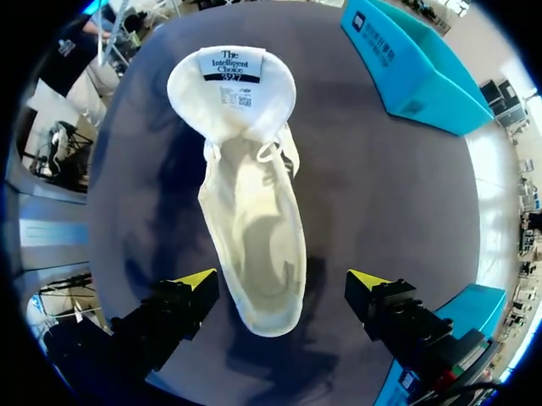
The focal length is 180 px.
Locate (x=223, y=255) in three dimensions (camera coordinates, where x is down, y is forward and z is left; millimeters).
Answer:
(40, 140, 49)

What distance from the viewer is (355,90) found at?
0.256 metres

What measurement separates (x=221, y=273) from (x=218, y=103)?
201 mm

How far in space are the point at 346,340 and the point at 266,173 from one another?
0.942ft

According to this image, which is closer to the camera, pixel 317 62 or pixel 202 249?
pixel 202 249

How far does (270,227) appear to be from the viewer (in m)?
0.223

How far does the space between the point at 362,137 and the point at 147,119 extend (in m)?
0.385

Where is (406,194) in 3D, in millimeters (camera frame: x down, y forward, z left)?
(-21, 242, -204)

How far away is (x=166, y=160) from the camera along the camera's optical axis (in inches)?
8.97

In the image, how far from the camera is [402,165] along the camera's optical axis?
9.71 inches

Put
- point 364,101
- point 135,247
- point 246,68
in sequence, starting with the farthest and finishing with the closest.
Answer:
point 364,101
point 135,247
point 246,68

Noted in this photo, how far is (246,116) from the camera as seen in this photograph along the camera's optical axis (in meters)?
0.125

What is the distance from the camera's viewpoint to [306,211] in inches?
9.13

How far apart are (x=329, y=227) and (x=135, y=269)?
31.8cm

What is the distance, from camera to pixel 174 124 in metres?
0.234

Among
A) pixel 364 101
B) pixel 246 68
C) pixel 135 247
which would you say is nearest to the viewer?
pixel 246 68

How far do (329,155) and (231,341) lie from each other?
12.46 inches

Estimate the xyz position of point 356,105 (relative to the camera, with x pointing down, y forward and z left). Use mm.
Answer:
(-178, 252, -128)

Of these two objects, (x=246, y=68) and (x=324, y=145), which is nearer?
(x=246, y=68)

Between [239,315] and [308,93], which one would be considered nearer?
[239,315]

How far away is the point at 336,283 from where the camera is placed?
22.5cm

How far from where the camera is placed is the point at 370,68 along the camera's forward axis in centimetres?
25.3

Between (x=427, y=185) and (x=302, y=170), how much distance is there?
239 millimetres
